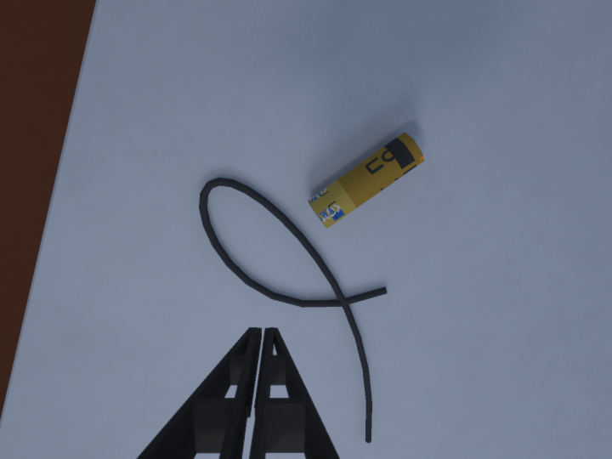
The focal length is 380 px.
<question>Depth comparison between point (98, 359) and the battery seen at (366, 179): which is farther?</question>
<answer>point (98, 359)</answer>
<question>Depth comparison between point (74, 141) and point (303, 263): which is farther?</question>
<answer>point (303, 263)</answer>
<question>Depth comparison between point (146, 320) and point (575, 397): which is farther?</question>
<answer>point (575, 397)</answer>
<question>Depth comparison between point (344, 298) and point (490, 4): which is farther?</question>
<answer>point (344, 298)</answer>
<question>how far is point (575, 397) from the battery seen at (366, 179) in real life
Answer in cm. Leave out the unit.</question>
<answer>29.6</answer>
